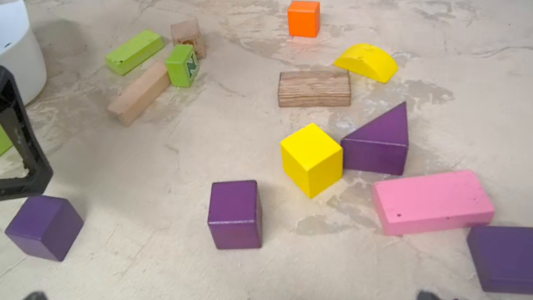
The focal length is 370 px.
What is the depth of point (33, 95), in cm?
38.7
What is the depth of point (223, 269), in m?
0.229
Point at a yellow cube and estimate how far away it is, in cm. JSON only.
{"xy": [311, 153], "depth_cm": 24.2}
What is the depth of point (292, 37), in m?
0.397
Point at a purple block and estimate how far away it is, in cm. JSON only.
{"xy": [235, 212], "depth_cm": 22.1}
